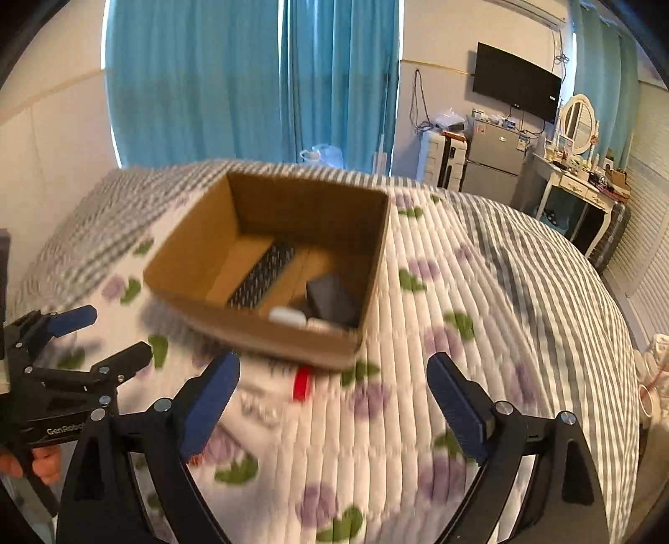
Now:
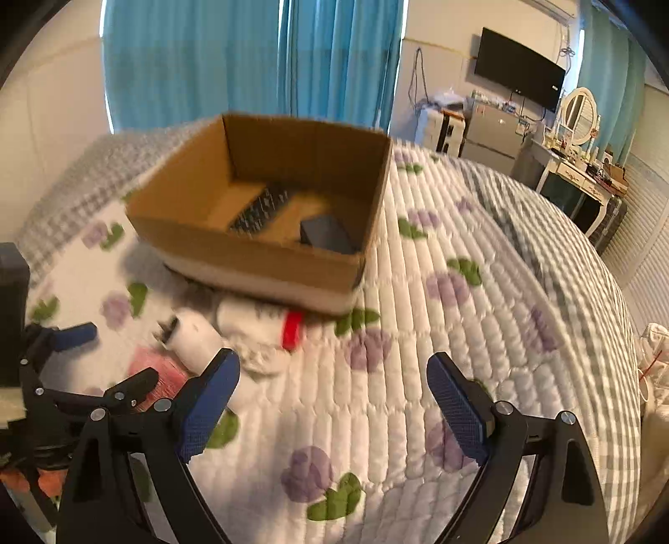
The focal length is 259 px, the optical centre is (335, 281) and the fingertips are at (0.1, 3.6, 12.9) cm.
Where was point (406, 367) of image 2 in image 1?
[403, 416]
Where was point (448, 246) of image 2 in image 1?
[446, 299]
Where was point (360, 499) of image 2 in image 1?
[361, 526]
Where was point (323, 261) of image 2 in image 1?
[326, 338]
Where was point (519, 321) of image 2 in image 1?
[504, 376]
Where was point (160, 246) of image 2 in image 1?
[176, 306]
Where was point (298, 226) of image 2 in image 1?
[304, 285]
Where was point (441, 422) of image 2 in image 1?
[431, 463]
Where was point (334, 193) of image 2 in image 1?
[337, 249]
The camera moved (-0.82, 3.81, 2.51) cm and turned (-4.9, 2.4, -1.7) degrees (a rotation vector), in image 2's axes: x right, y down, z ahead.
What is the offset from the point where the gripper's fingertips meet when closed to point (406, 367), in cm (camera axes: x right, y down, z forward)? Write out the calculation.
Match in image 1: (403, 416)
Lens distortion: too large to triangulate
Depth by eye ≈ 20.0 cm
Right of the camera ≈ 5.9 cm
Down from the camera ≈ 7.2 cm
From the fingertips = (right, down, depth) - fingertips = (5.9, 7.2, 20.0) - (0.1, 3.6, 12.9) = (5.8, 3.6, 7.1) cm
Is that point where the fingertips would close? no
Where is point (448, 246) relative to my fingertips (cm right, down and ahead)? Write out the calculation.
Match in image 1: (446, 299)
Lens distortion: too large to triangulate
Depth by eye ≈ 27.8 cm
Right of the camera ≈ 13.2 cm
Down from the camera ≈ -4.1 cm
From the fingertips = (right, down, depth) - fingertips = (13.2, -4.1, 27.8) - (0.1, 3.6, 12.9) = (13.1, -7.7, 14.9) cm
Is that point where the fingertips would close? no
